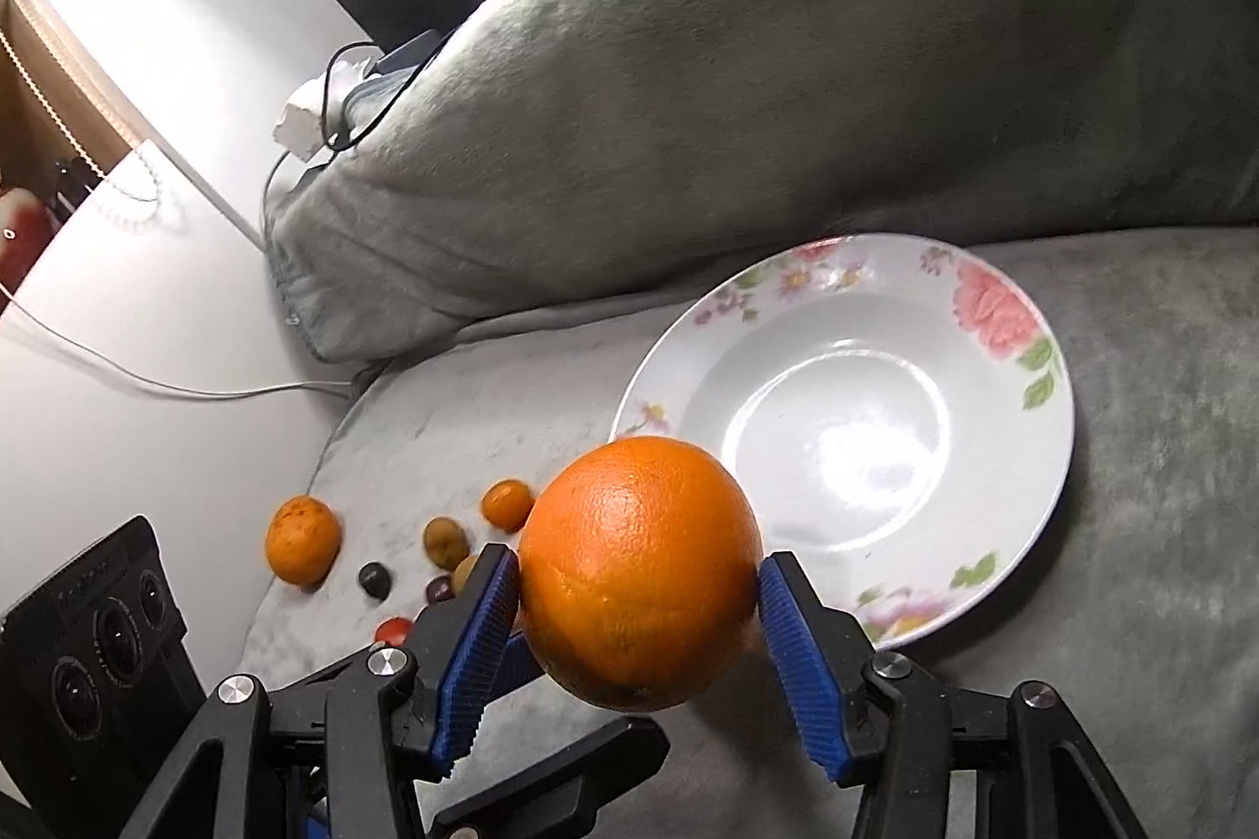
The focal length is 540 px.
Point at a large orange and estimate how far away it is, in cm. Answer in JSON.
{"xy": [641, 543], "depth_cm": 10.9}
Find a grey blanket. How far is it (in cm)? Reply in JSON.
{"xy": [781, 62], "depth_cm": 17.1}
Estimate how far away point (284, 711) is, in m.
0.064
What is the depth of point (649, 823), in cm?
14.6
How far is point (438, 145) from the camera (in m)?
0.253
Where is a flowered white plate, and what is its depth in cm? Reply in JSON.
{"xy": [882, 391], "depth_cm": 19.6}
